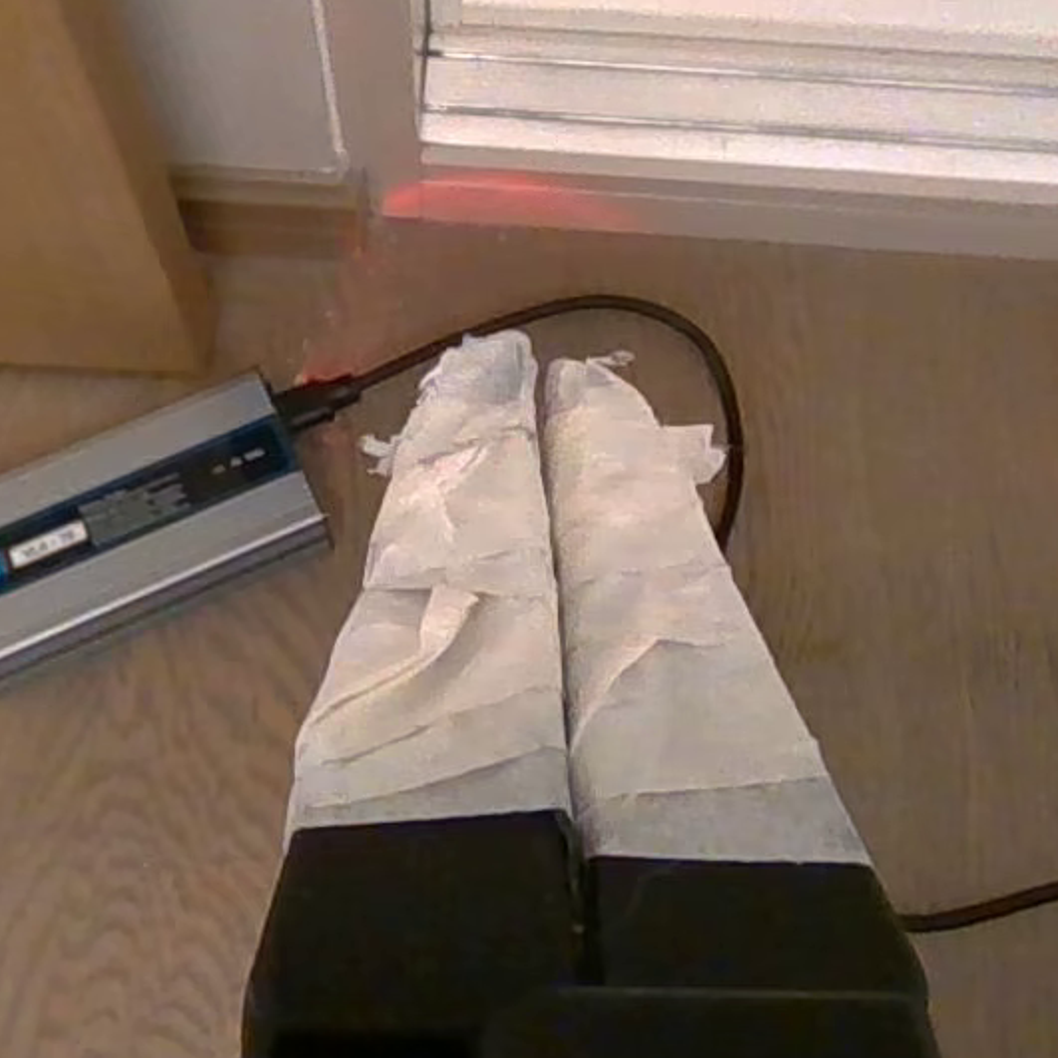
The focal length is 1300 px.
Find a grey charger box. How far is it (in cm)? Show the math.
Position in the image: (92, 538)
Edge pixels: (74, 447), (146, 622)
Size in the image = √((146 - 74)² + (622 - 447)²) = 189 px
Physical size ≈ 11.2 cm
Depth = focal length · physical size / size in the image = 1300 · 11.2 / 189 = 77.0 cm
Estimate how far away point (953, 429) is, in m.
0.796
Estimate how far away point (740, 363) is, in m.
0.819
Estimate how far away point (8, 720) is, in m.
0.749
